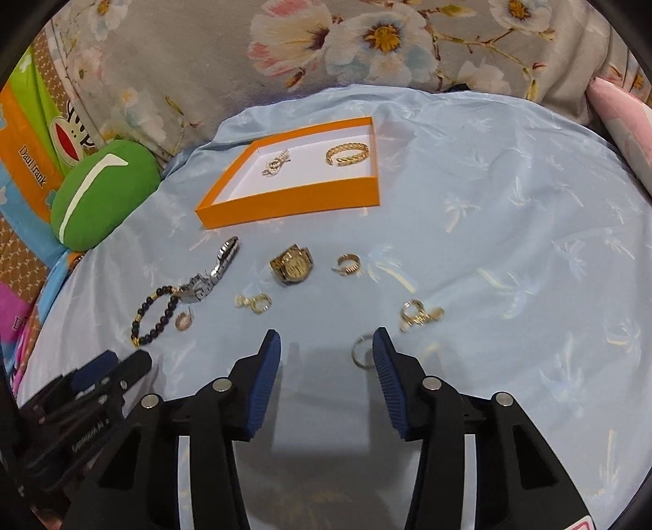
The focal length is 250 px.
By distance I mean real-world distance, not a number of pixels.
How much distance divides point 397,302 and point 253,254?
0.451ft

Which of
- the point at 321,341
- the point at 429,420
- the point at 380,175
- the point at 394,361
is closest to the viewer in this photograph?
the point at 429,420

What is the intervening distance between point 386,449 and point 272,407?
0.221ft

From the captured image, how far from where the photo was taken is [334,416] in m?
0.118

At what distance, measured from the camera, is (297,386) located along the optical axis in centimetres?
13.4

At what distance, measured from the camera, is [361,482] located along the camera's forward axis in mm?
91

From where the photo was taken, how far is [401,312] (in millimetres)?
151

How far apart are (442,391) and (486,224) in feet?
0.550

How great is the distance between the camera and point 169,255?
268 millimetres

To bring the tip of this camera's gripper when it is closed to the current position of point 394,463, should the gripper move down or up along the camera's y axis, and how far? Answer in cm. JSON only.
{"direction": "down", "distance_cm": 5.5}

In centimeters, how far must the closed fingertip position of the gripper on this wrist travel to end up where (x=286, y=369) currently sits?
3.6

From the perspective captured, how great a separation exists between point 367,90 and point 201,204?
351mm

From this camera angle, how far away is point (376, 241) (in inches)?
7.81

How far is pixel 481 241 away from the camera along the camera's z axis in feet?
0.560

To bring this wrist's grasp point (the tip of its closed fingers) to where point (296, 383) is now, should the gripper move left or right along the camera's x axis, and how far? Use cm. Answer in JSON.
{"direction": "left", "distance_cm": 1.9}

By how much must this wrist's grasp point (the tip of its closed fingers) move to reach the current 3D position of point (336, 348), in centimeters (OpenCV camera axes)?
(0.4, 0.8, 1.6)

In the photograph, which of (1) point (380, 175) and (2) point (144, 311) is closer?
(2) point (144, 311)

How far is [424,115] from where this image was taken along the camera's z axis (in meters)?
0.324

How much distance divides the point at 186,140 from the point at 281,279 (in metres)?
0.568

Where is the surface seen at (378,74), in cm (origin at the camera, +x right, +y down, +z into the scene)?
(10.1, -39.5, 37.8)

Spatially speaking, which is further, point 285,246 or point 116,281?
point 116,281

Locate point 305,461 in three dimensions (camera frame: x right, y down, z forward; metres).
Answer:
(-0.012, 0.096, 0.104)

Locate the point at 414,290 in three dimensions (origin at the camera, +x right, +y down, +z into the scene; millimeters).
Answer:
(57, 11, 160)

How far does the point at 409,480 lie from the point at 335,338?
0.094 meters

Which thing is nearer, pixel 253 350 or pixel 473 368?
pixel 473 368

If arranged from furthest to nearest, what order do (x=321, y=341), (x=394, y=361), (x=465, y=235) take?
1. (x=465, y=235)
2. (x=321, y=341)
3. (x=394, y=361)

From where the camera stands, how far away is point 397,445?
100 millimetres
